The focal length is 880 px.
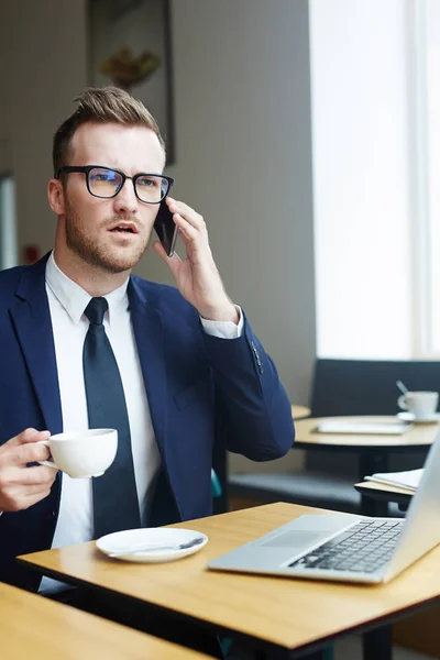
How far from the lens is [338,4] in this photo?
4.06 metres

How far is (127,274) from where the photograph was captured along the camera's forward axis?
1786mm

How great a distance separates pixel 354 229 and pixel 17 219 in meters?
3.13

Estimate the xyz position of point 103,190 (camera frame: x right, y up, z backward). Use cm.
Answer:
(-22, 27, -168)

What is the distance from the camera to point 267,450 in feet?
5.84

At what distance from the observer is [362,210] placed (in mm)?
4051

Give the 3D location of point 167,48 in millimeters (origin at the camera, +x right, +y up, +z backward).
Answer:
(-291, 1568, -4922)

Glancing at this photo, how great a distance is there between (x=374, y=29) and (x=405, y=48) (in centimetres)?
17

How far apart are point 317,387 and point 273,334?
1.47 feet

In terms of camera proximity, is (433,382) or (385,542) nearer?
(385,542)

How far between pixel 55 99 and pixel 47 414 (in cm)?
477

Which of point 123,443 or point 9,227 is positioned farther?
point 9,227

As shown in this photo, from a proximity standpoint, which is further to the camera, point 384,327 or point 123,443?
point 384,327

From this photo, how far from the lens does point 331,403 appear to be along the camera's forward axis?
13.0 feet

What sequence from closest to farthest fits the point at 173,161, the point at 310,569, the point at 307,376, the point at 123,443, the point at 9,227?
the point at 310,569, the point at 123,443, the point at 307,376, the point at 173,161, the point at 9,227

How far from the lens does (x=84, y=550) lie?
1.24 metres

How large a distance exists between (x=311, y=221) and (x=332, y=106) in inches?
21.3

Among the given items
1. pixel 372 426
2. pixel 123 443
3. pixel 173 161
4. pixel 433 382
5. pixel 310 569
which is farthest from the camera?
pixel 173 161

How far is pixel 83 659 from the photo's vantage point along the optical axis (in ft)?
2.73

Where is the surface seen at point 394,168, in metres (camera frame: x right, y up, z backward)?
(0.79, 0.73, -3.99)

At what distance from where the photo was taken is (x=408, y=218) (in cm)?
399

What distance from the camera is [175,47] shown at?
490 centimetres

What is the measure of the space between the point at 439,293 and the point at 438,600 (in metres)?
3.03
